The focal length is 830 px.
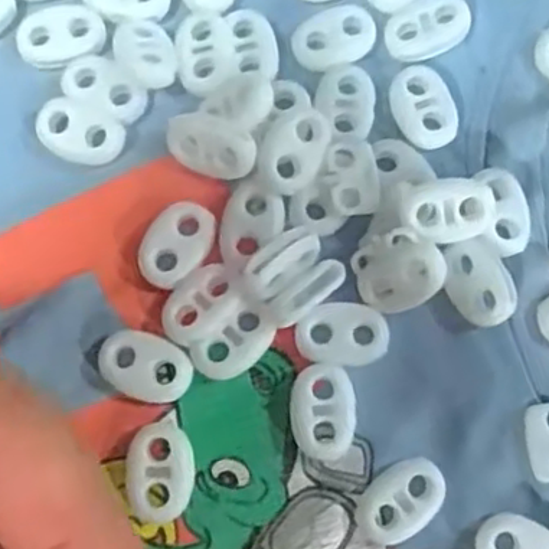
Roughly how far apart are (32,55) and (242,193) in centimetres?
6.6

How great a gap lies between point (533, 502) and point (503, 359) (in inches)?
1.35

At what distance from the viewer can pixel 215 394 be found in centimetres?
20.1

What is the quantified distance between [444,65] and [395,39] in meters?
0.014

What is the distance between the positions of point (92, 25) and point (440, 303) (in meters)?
0.113

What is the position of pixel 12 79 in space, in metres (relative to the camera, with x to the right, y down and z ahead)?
(-0.067, -0.050, 0.220)

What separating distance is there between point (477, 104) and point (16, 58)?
119 millimetres

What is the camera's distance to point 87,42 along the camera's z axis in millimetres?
215

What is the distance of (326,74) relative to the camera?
21.3 centimetres

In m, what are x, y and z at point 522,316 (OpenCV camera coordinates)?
(0.061, 0.010, 0.200)

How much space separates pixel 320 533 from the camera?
189mm

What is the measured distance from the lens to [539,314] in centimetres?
19.8

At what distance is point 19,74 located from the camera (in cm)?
22.0

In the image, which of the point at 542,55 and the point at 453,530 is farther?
the point at 542,55

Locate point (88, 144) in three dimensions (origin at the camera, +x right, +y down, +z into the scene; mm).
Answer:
(-46, -32, 210)

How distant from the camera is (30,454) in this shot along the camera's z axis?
0.116 m

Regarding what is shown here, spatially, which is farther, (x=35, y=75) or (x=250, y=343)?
(x=35, y=75)

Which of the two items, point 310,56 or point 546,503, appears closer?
point 546,503

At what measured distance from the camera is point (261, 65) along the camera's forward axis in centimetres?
21.1

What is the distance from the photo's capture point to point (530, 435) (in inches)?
7.59

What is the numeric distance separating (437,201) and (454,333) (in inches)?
1.29
